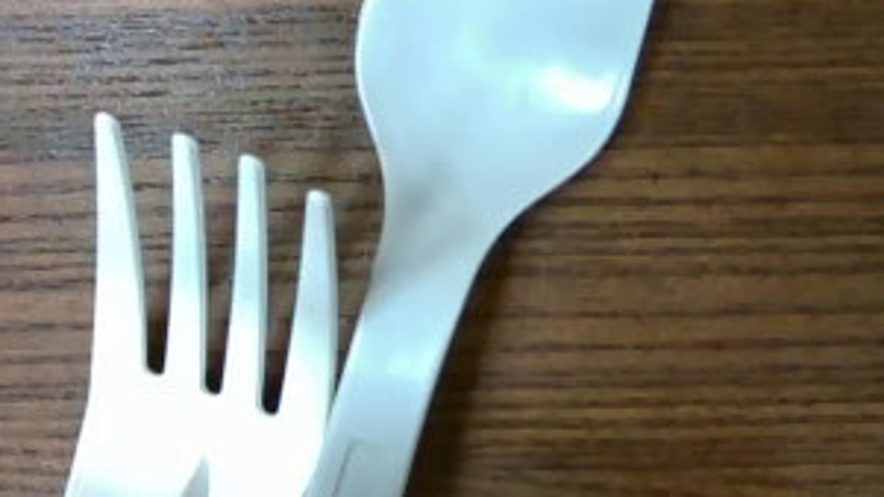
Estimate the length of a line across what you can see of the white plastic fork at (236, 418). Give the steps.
Actual span ≈ 2.7 cm
Edges: (88, 405), (325, 426)
Span in the image = √((325 − 88)² + (426 − 405)²) = 238 px
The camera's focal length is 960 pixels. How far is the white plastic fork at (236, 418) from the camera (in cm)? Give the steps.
Distance from the camera = focal length × actual span ÷ span in the image = 960 × 2.7 ÷ 238 = 10.9 cm
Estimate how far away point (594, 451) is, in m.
0.106
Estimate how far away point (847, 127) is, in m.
0.100
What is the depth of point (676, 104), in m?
0.100
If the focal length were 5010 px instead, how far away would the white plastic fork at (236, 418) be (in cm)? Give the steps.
Distance from the camera = focal length × actual span ÷ span in the image = 5010 × 2.7 ÷ 238 = 56.8 cm
